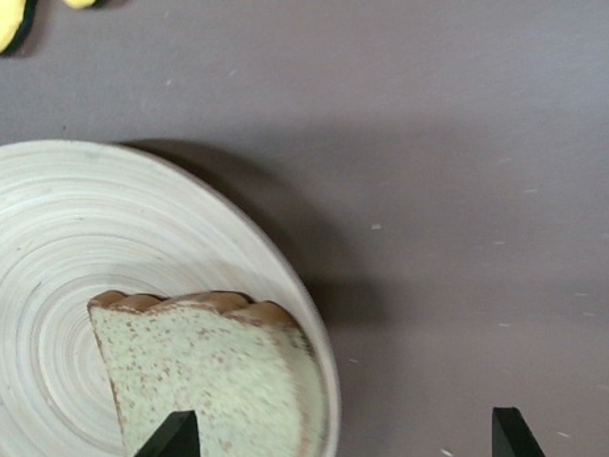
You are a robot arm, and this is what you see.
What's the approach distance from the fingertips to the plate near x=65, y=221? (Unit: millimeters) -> Around 143 millimeters forward.
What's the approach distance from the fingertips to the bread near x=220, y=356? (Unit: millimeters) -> Around 115 millimeters forward.
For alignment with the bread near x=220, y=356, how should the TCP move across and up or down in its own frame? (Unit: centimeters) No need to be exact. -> You'd move 8 centimeters left and 2 centimeters down.
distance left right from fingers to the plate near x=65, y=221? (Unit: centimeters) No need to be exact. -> Approximately 17 centimeters left.
